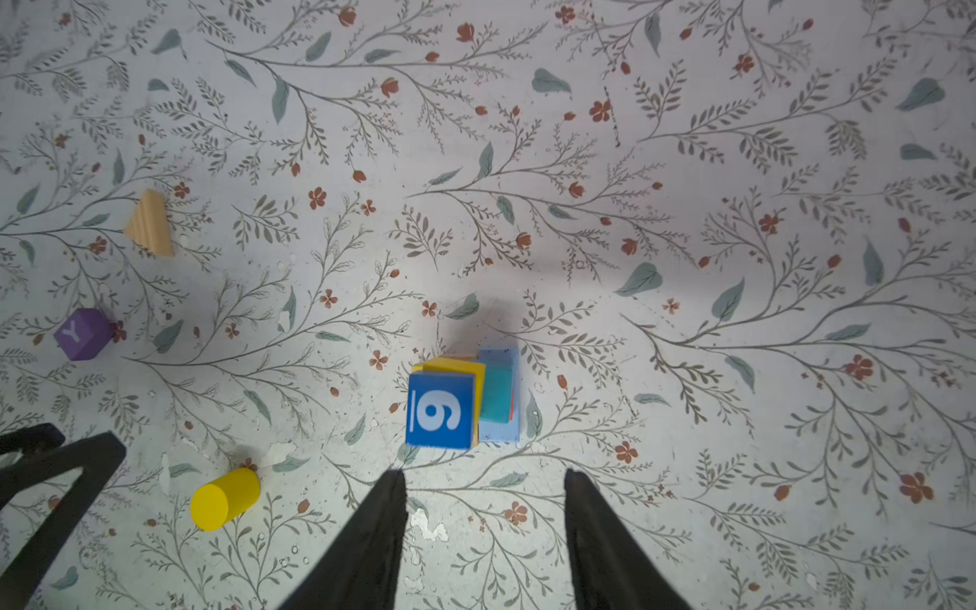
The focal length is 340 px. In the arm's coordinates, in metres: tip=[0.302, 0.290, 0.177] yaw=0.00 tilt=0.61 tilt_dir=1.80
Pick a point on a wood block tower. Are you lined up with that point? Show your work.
Wood block tower: at (459, 404)
Going straight down, the gripper lands at: (508, 414)
Offset right in the picture: about -0.018 m
Offset up in the picture: about 0.012 m
Picture right, in the arm's axes = (cos(yaw), sin(yaw)) = (cos(0.00), sin(0.00)) = (1.000, 0.000)
Picture up, in the arm's axes = (-sin(yaw), cos(yaw)) = (0.000, 1.000)
Move = offset right * picture right + offset up * picture up = -0.018 * (1.000, 0.000) + 0.012 * (0.000, 1.000) = (-0.018, 0.012) m
Goal = tip + move = (0.302, 0.290) + (-0.018, 0.012) = (0.284, 0.302) m
Length of the move = sqrt((-0.018)^2 + 0.012^2) = 0.022 m
Lined up (within 0.02 m)? 0.022 >= 0.02, so no
